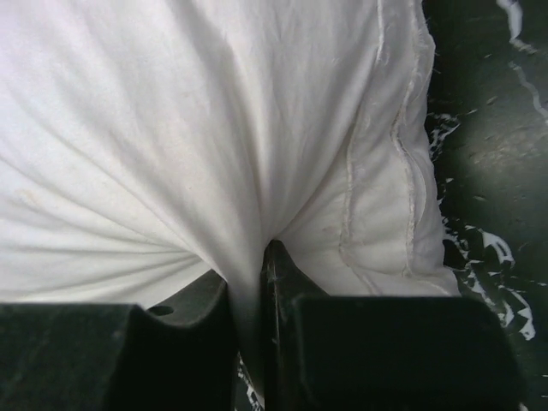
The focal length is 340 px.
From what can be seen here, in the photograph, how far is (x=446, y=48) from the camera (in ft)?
0.833

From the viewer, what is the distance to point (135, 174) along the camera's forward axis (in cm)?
13.2

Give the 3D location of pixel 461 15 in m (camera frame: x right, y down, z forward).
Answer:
(0.139, -0.143, 0.247)

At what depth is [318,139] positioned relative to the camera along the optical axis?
0.149 meters

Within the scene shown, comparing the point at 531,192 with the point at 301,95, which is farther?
the point at 531,192

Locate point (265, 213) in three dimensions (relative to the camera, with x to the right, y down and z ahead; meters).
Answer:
(-0.004, 0.002, 0.141)

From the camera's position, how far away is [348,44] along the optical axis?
0.147 metres

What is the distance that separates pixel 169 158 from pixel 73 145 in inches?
1.84

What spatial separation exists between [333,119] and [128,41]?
0.302ft

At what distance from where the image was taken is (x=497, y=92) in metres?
0.236

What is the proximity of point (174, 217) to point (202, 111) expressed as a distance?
4.2 cm

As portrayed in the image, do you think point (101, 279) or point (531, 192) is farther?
point (531, 192)

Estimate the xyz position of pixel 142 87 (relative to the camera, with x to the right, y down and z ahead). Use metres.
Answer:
(-0.053, -0.049, 0.135)

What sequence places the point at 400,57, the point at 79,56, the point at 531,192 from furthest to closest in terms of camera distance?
the point at 531,192, the point at 400,57, the point at 79,56

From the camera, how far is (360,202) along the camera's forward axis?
170mm

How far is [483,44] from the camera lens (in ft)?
0.785

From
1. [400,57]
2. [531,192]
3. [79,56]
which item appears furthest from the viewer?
[531,192]

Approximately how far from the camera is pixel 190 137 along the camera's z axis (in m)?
0.130

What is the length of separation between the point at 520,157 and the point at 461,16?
0.113 meters

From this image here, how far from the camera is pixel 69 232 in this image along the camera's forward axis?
0.162 meters

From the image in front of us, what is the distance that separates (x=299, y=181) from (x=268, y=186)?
0.055 ft

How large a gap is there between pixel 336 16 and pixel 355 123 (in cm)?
4.7

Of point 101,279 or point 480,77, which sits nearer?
point 101,279
